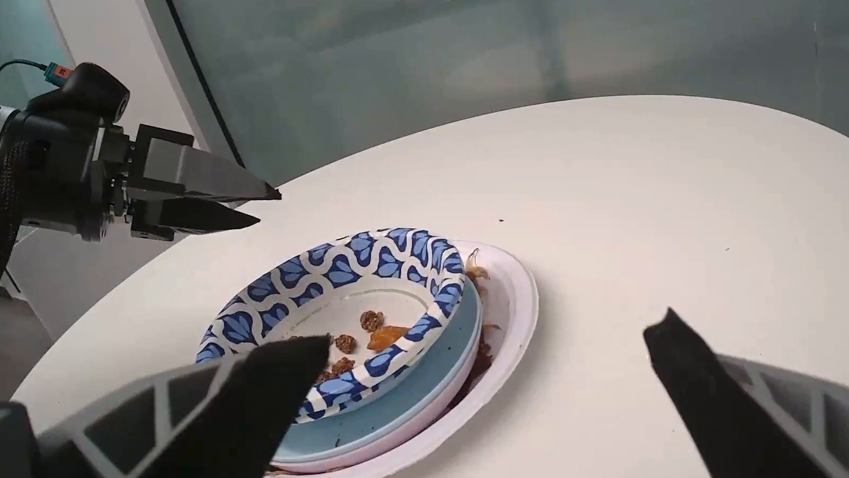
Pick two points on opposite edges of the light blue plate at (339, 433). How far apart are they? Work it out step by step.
Real size ≈ 12.9 cm
Edge pixels: (299, 463), (481, 320)
Apparent size = √((481 − 299)² + (463 − 320)²) = 231 px
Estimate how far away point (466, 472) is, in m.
0.261
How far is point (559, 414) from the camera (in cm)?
28.0
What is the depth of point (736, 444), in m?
0.076
